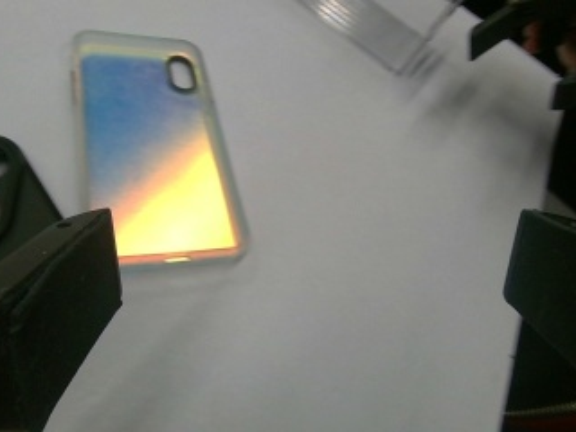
A gripper closing on the phone case needs an opening of about 74 mm.
The z-distance from the camera to the phone case is 200 mm.
